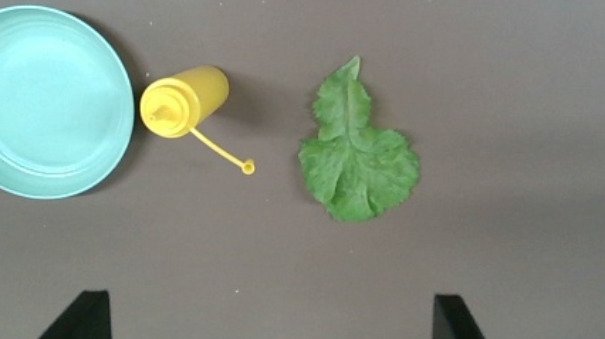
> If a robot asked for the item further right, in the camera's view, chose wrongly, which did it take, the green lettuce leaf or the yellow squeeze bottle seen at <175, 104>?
the yellow squeeze bottle
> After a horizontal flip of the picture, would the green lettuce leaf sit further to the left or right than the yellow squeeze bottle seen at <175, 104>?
left
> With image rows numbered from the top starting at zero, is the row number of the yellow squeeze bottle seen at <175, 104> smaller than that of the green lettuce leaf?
yes
